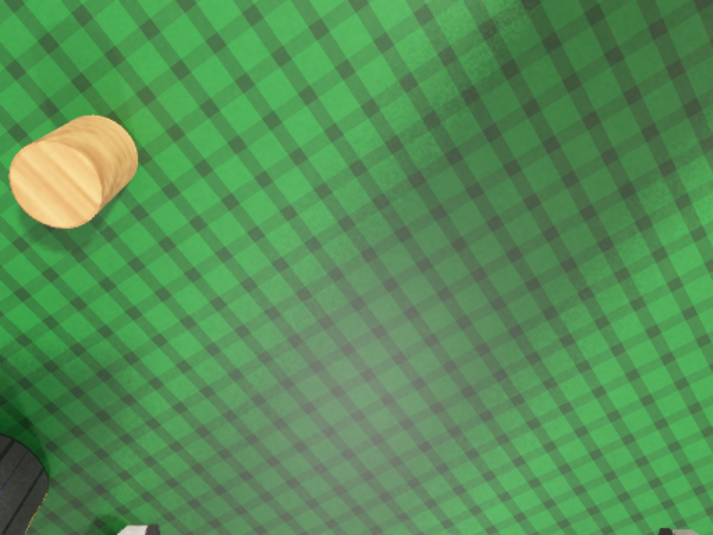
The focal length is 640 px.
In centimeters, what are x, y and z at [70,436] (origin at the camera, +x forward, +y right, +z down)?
(28.5, -12.8, 7.6)

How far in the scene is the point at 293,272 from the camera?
250mm

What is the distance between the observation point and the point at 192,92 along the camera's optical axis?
0.723 ft

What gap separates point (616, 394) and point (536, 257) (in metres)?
0.078

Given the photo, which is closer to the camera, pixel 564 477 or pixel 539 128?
pixel 539 128

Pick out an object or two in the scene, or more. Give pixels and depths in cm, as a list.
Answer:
- cylinder [73,172]: 19.4 cm

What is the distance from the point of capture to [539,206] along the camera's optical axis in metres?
0.238

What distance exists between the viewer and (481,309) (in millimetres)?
257

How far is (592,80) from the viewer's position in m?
0.218

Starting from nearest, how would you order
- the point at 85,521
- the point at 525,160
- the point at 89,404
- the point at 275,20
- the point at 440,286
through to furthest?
the point at 275,20, the point at 525,160, the point at 440,286, the point at 89,404, the point at 85,521

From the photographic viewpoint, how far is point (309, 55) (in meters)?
0.215

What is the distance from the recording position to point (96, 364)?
0.269 meters

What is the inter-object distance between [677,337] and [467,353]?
0.086m

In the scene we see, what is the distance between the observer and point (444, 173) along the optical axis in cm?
23.3

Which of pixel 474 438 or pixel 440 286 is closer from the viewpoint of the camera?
pixel 440 286

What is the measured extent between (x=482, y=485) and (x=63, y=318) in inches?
7.82

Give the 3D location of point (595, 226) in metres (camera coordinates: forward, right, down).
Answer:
(0.241, 0.090, -0.016)

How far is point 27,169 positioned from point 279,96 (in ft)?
0.273
